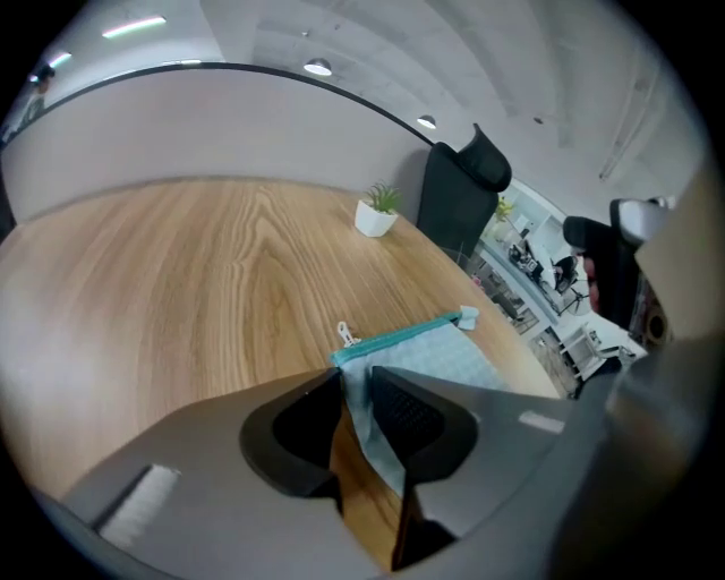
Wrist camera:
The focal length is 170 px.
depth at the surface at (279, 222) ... 22.3 centimeters
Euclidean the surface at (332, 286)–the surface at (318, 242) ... 7.8 centimeters
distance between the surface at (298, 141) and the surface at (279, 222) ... 27.8 centimeters
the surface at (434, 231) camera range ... 59.8 centimeters
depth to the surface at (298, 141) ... 32.3 centimeters
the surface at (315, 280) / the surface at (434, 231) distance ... 57.7 centimeters
